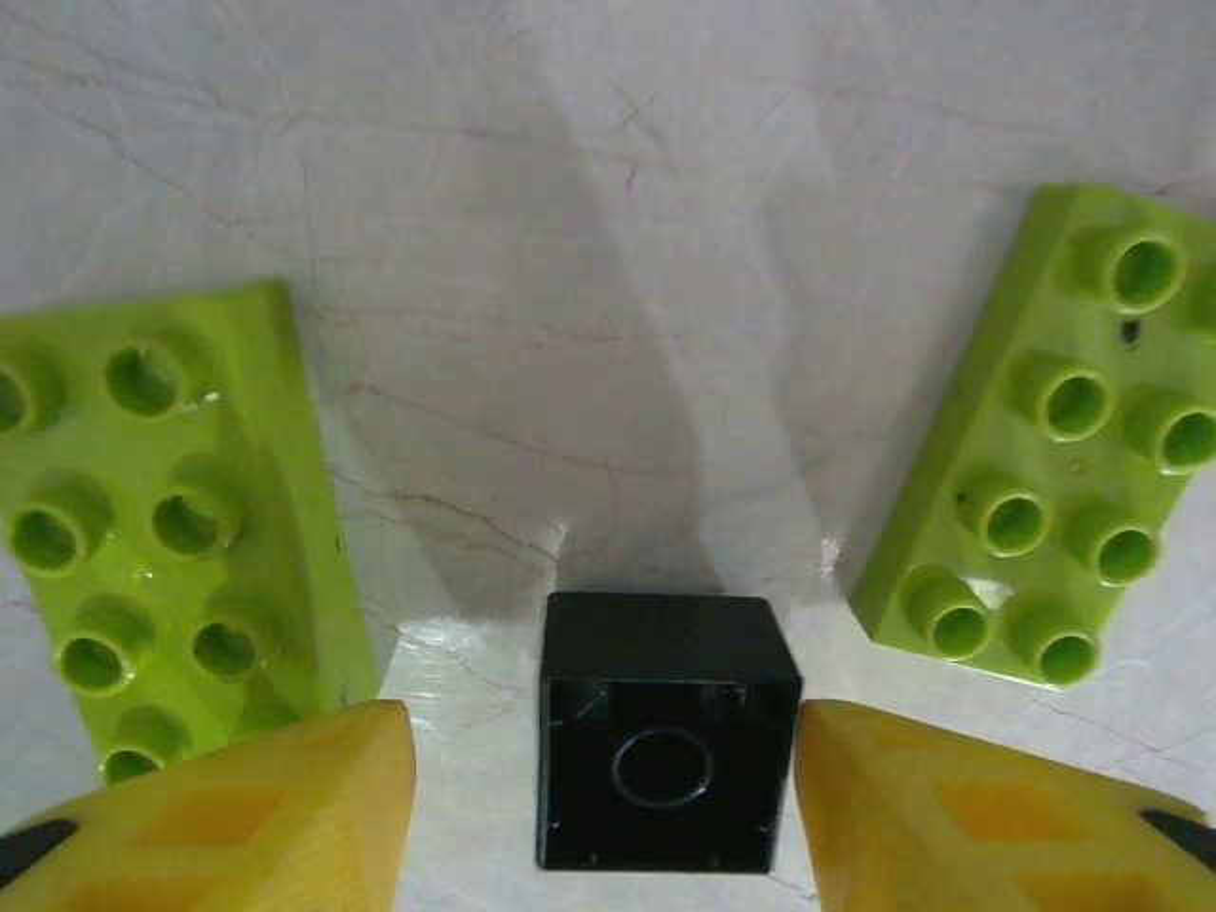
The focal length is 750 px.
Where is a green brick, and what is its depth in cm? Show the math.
Pixel: (1074, 426)
Opposite edges: (969, 664), (1175, 214)
Span in pixels = √((1175 − 969)² + (664 − 214)²) = 495 px
Actual span ≈ 6.0 cm
Depth = focal length × actual span ÷ span in pixels = 750 × 6.0 ÷ 495 = 9.1 cm
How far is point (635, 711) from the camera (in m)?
0.090
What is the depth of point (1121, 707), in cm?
11.9
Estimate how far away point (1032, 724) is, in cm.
12.0
